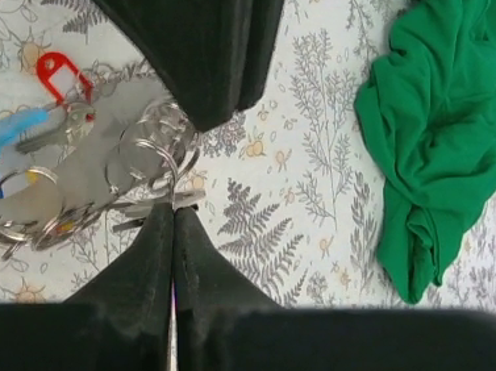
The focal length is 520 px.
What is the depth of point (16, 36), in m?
0.286
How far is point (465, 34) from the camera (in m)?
0.452
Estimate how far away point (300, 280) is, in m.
0.409
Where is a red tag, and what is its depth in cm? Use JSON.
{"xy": [57, 70], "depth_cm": 29.9}
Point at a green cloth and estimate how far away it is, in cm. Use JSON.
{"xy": [433, 109], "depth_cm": 45.3}
